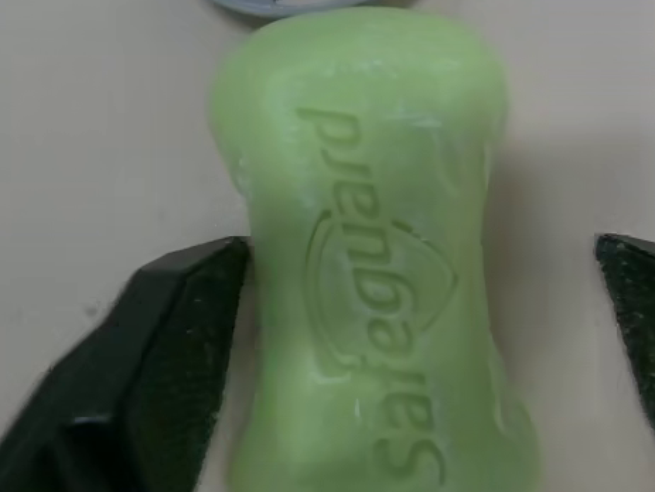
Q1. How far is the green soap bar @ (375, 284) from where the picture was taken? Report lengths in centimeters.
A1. 8

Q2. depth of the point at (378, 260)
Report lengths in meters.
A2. 0.08

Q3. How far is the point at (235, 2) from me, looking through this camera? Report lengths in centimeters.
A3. 11

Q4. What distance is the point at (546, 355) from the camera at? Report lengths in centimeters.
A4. 10

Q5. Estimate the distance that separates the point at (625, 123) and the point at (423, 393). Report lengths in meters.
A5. 0.07

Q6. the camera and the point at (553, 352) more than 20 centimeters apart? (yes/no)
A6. no

